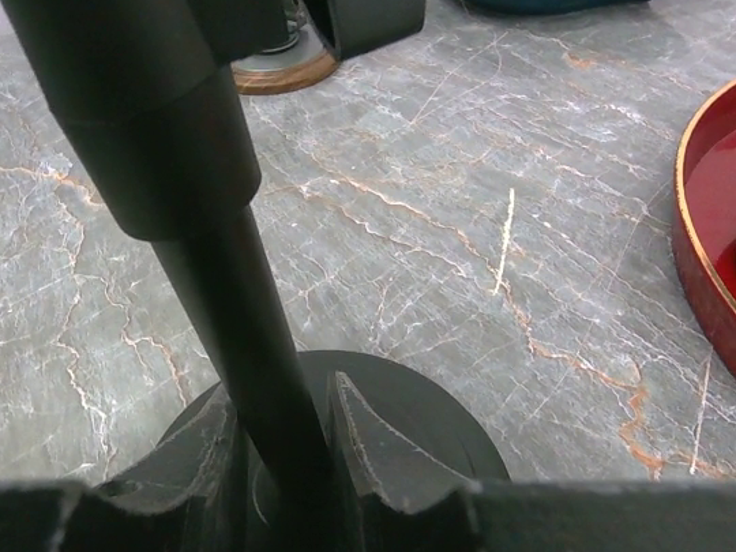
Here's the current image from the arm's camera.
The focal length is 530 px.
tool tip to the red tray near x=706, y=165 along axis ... 131 mm.
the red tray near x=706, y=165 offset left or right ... Right by 193 mm.
